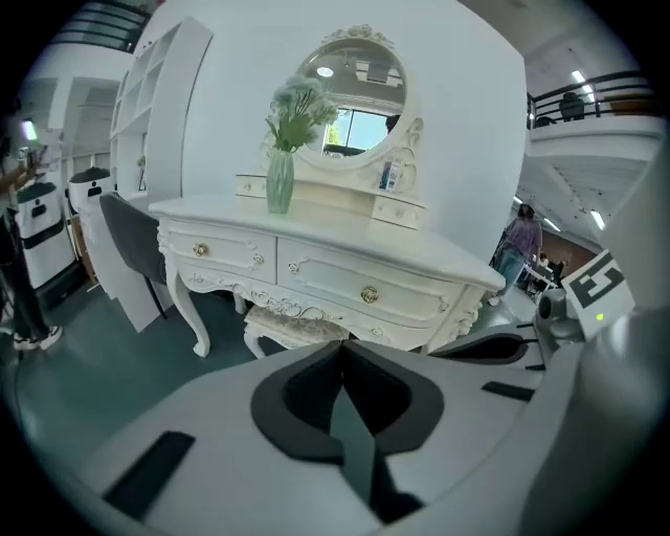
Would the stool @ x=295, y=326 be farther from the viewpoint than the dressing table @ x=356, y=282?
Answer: yes
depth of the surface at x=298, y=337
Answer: 47.8 cm
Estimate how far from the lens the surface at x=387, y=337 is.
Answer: 34.3 cm
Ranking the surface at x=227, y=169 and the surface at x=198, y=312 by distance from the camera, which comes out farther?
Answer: the surface at x=198, y=312
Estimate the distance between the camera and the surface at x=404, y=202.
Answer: 48.6 cm
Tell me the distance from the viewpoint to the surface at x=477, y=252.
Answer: 65.7 cm
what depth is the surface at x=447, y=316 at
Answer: 32.1 cm
